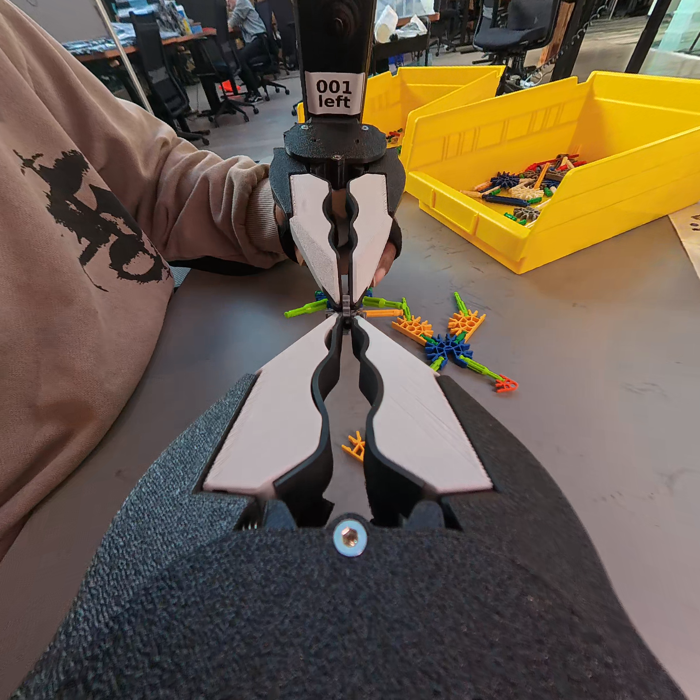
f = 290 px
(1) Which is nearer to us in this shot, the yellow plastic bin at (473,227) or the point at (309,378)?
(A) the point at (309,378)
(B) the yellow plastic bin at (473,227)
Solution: A
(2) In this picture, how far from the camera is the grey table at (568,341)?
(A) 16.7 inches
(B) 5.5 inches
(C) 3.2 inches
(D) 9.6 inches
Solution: D
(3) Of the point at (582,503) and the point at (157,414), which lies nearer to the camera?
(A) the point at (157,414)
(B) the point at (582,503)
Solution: B
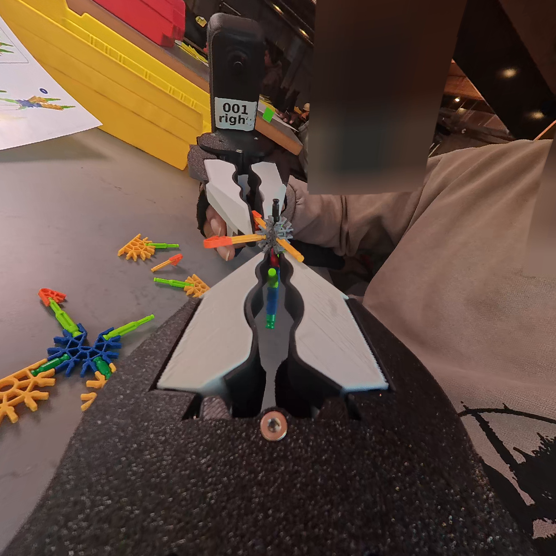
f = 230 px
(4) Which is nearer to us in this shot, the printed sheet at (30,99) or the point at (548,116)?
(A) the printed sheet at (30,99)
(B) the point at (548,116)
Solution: A
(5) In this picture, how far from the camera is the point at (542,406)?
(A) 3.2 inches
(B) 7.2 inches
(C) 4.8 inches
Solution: B
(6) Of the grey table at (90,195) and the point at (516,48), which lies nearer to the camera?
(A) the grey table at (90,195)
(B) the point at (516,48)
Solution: A
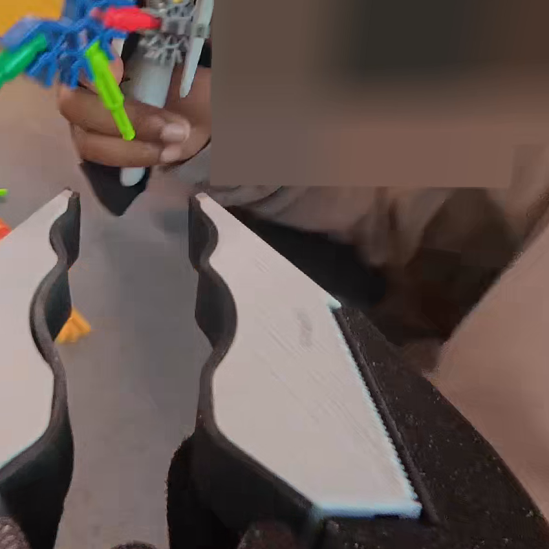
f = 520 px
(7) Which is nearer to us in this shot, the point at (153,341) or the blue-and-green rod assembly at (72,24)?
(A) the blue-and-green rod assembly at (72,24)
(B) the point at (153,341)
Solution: A
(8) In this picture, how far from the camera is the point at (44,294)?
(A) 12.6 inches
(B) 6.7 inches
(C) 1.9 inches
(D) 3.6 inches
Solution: D
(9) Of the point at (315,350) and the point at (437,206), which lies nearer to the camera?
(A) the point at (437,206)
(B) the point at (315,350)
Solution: B
